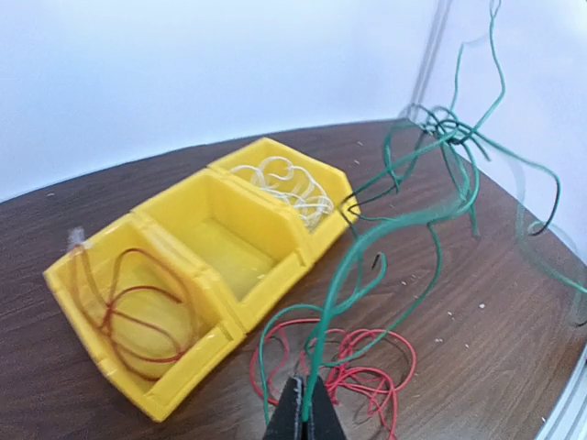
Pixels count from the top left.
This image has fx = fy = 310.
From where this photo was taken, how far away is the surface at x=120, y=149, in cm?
Around 51.8 centimetres.
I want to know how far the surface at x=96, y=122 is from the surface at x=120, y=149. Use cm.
Around 7.7 centimetres.
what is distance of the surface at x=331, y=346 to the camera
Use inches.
Around 12.4 inches.
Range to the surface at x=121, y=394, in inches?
Around 9.4 inches.
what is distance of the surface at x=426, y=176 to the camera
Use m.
Around 0.606 metres.
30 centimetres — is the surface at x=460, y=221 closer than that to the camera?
No.
